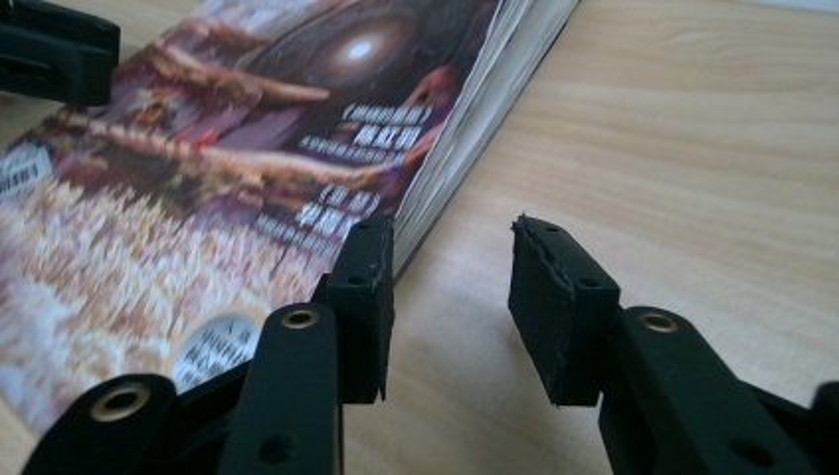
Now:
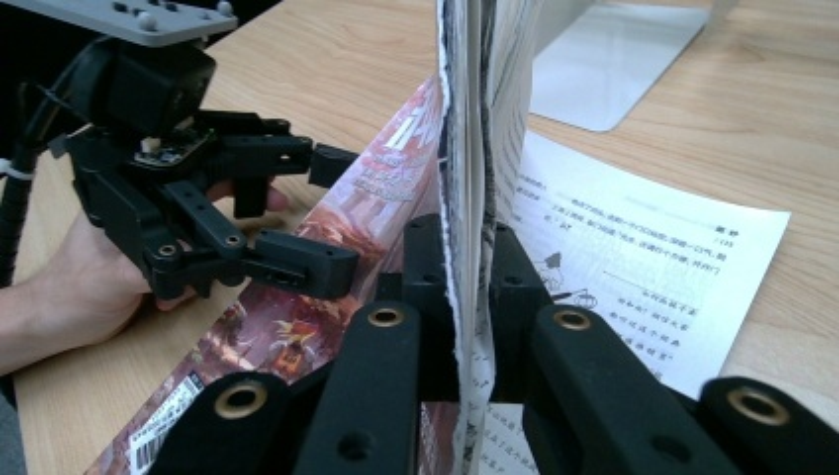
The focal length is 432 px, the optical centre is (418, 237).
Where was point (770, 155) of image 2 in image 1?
out of view
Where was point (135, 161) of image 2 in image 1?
out of view
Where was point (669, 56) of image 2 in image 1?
out of view
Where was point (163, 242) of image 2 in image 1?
out of view
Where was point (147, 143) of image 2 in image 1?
out of view
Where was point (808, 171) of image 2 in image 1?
out of view
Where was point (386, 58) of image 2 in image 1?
out of view
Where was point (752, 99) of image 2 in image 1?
out of view
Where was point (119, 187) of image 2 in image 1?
out of view
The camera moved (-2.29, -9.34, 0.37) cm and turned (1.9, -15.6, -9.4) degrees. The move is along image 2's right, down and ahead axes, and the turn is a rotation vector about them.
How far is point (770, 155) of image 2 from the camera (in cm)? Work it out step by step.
Match in image 1: out of view, so can't triangulate
Depth by eye ≈ 20.4 cm
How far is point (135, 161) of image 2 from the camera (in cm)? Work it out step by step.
Match in image 1: out of view, so can't triangulate
Depth by eye ≈ 17.7 cm
